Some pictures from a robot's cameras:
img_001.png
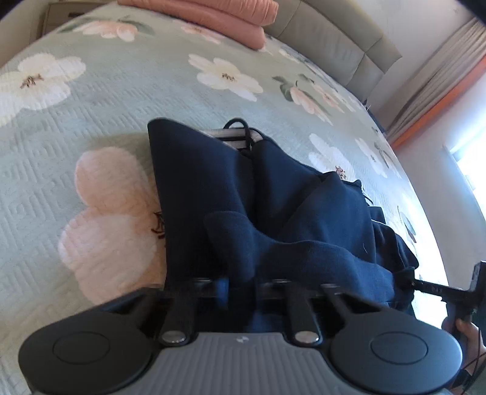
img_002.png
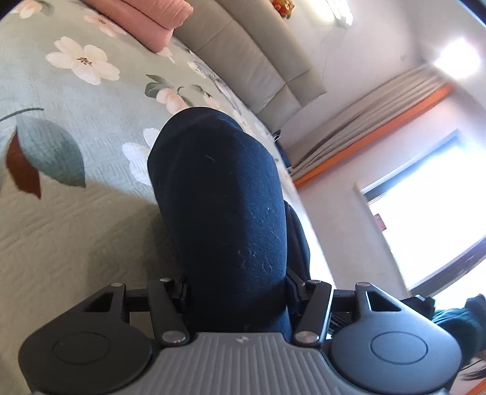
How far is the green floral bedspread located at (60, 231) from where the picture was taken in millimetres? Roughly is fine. 179
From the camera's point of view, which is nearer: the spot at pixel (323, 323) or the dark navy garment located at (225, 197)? spot at pixel (323, 323)
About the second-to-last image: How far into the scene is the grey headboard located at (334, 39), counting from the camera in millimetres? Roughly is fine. 1087
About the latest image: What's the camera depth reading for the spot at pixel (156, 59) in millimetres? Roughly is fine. 620
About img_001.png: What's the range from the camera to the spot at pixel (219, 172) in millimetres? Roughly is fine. 194
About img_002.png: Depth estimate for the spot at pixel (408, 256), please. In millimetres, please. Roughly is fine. 1384
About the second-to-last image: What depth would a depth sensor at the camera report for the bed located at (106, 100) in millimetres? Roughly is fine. 232
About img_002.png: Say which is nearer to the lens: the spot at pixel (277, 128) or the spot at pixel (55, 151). spot at pixel (55, 151)
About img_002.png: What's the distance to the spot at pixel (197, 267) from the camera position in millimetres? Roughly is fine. 103
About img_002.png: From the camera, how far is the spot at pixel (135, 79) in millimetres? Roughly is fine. 441
